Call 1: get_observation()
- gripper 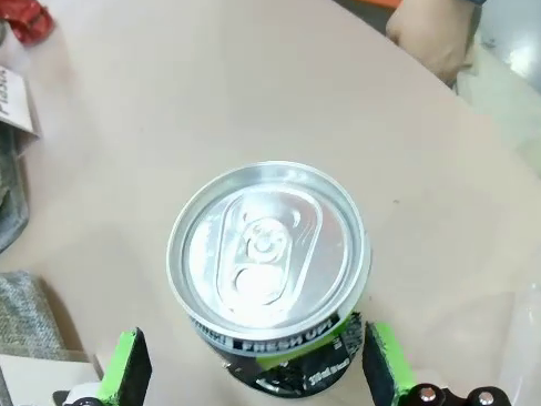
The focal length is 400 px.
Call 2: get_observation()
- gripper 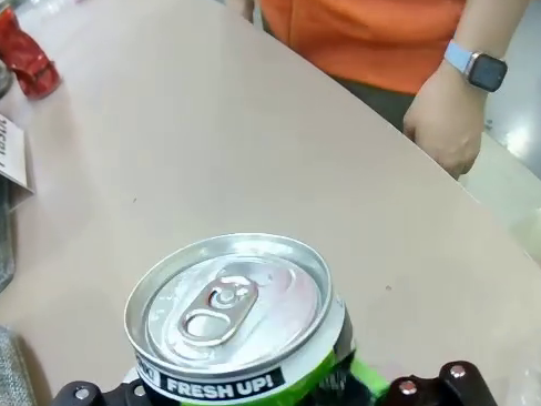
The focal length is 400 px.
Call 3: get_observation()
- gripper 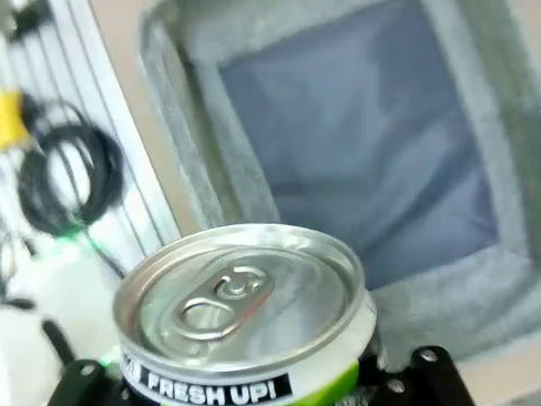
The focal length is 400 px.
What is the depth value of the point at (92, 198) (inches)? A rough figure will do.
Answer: 18 inches
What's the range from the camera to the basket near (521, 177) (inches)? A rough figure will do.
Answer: 10 inches
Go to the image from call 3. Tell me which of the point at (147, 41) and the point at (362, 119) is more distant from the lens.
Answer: the point at (362, 119)
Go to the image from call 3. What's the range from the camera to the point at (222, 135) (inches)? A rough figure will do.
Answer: 12 inches
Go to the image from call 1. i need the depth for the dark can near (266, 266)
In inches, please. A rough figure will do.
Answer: 4 inches
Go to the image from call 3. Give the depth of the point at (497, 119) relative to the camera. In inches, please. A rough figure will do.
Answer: 10 inches
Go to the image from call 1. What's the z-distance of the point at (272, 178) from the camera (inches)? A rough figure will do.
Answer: 5 inches
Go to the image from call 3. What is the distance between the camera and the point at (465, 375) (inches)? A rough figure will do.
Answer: 13 inches
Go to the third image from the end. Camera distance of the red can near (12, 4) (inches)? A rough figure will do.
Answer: 14 inches
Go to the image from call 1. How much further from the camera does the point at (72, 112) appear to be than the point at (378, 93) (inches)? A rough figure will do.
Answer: 2 inches
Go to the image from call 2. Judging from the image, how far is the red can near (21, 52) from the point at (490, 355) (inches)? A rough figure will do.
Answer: 21 inches
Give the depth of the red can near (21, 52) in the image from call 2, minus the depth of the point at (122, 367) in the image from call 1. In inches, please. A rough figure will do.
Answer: 11 inches
